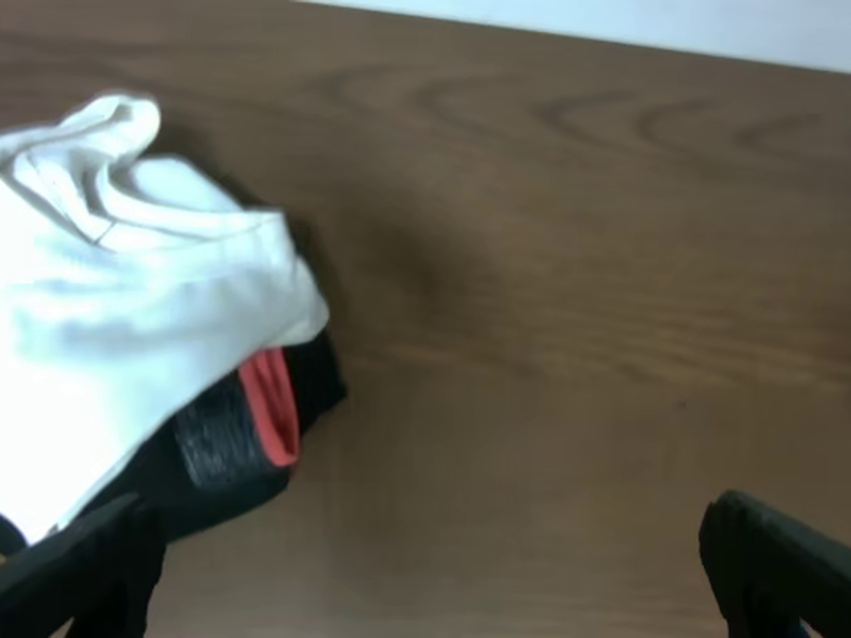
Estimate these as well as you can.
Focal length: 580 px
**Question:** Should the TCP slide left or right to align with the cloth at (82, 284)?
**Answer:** Left.

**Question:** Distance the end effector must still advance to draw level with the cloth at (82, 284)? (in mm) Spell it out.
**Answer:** One hundred sixty-seven millimetres.

